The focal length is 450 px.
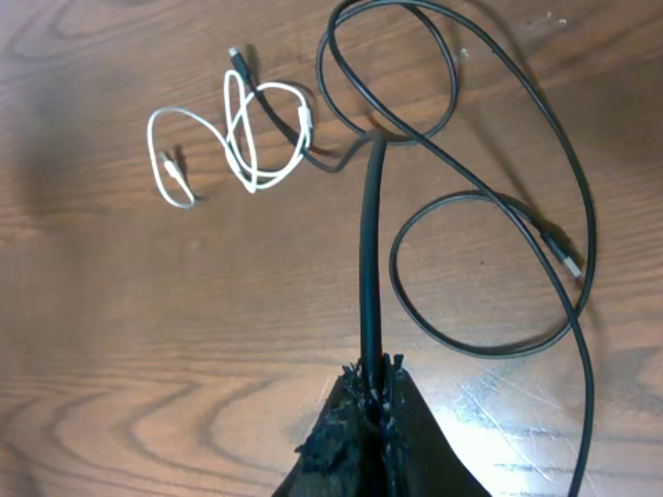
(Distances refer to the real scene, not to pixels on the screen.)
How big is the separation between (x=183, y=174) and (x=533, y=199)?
1.042ft

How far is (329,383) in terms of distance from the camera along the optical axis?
13.92 inches

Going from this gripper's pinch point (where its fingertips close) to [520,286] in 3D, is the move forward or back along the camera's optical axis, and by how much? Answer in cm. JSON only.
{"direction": "forward", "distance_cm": 20.3}

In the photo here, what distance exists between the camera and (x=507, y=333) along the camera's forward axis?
29.9 centimetres

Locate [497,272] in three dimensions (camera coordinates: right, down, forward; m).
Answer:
(0.116, 0.017, 0.305)

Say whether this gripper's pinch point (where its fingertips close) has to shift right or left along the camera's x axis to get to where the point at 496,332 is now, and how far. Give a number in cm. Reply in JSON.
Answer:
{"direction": "right", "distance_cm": 10.8}

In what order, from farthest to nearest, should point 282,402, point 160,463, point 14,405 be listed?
point 14,405 > point 160,463 > point 282,402

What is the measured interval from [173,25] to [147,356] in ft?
1.097

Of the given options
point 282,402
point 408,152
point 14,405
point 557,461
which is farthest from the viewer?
point 14,405

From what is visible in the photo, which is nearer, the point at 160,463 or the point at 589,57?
the point at 589,57

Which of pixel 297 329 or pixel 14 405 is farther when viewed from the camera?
pixel 14 405

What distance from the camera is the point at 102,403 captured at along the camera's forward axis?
462 millimetres

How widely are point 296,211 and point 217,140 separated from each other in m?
0.114

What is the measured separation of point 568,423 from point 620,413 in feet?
0.103

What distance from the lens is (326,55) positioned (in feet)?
1.258

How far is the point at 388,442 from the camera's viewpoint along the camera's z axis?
0.227 feet

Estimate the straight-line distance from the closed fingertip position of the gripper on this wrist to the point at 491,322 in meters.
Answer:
0.235

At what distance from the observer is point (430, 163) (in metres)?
0.334

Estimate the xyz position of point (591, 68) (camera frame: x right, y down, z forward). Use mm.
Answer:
(177, -122, 290)

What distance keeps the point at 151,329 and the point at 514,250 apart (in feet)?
1.112

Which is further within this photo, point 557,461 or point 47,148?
point 47,148

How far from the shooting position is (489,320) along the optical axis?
0.304m

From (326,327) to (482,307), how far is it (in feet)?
0.404

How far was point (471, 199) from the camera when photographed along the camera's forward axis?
318 millimetres

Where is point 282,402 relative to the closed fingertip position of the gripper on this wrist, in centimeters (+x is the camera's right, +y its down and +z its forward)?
(-4.5, 9.2, 27.6)

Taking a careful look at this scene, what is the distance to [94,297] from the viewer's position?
48.0 cm

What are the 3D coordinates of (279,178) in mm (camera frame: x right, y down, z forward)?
(-44, -60, 390)
